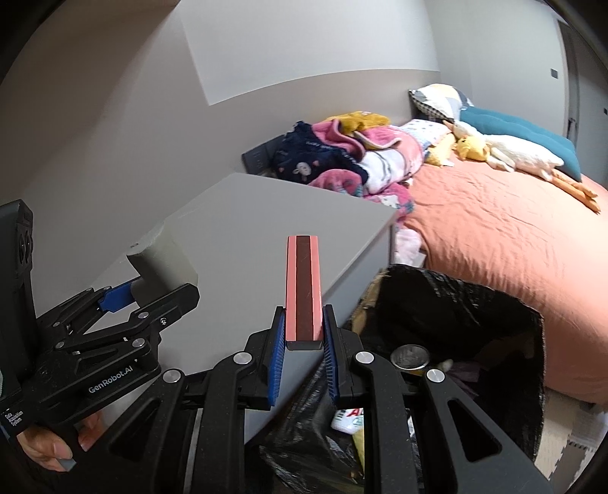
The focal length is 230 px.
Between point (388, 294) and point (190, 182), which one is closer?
point (388, 294)

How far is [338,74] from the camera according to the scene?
0.751 meters

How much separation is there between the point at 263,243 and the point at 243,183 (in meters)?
0.275

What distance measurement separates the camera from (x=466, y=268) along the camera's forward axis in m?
0.591

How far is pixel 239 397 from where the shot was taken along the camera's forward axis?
0.062 meters

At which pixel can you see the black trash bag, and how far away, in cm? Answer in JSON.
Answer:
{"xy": [475, 304], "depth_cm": 30.4}

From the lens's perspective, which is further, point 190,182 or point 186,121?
point 190,182

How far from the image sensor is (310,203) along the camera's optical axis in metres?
0.407

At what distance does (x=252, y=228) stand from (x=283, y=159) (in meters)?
0.352

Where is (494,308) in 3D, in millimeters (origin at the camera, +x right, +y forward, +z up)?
(310, 282, -86)

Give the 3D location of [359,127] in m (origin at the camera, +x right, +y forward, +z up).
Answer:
(0.182, 0.681, 0.427)

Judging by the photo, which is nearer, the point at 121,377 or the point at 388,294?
the point at 121,377

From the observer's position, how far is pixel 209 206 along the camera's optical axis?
508mm

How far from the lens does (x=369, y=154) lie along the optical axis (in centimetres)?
67.5

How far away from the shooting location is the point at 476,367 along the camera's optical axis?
35.2 cm

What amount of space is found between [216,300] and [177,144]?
443 mm

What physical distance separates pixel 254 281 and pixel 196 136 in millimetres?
460

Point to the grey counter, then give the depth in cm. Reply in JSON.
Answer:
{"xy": [266, 213], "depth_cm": 41.8}

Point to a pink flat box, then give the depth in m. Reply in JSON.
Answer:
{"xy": [303, 285], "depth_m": 0.122}

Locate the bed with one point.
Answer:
(513, 243)

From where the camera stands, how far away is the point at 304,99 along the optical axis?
2.292 feet
